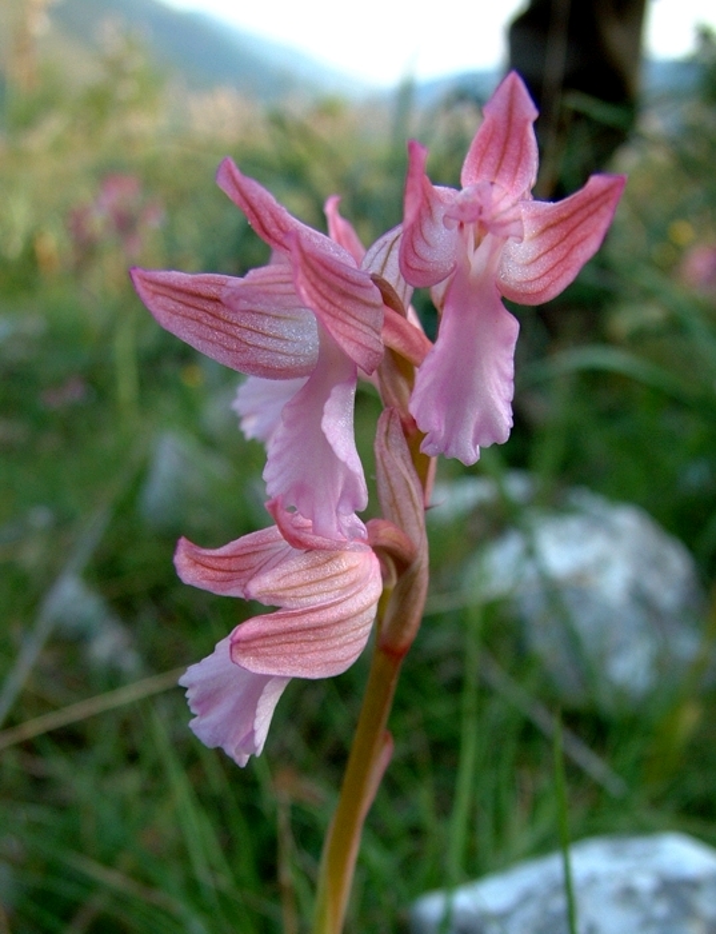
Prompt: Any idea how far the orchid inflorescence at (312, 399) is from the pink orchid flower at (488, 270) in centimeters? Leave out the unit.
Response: 1.8

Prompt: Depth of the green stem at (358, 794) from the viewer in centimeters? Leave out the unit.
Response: 12.1

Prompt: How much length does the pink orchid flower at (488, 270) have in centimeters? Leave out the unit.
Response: 3.1

